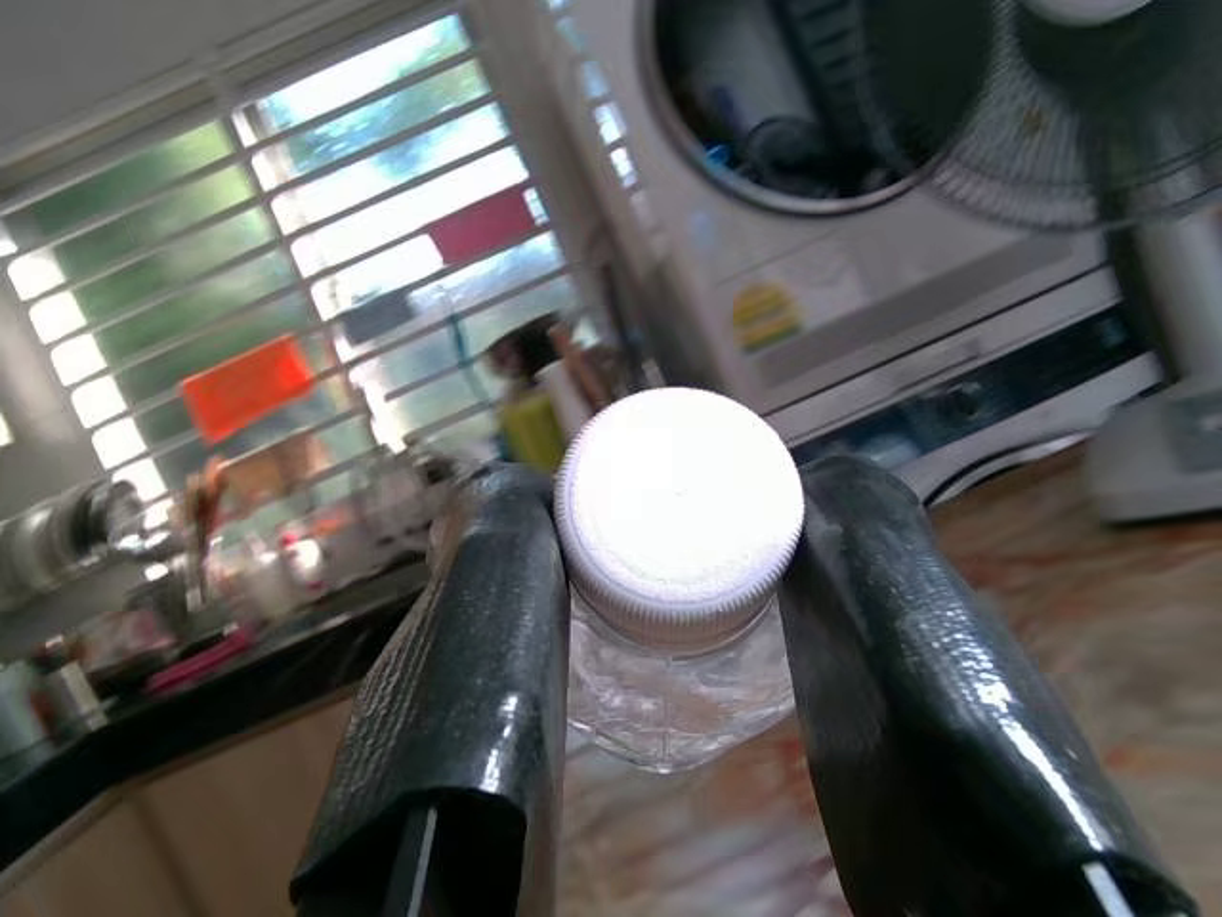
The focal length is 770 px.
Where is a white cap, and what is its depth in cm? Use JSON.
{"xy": [680, 505], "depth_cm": 8.7}
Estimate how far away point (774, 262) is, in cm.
102.2
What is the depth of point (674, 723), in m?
0.12
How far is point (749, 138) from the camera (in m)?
1.04
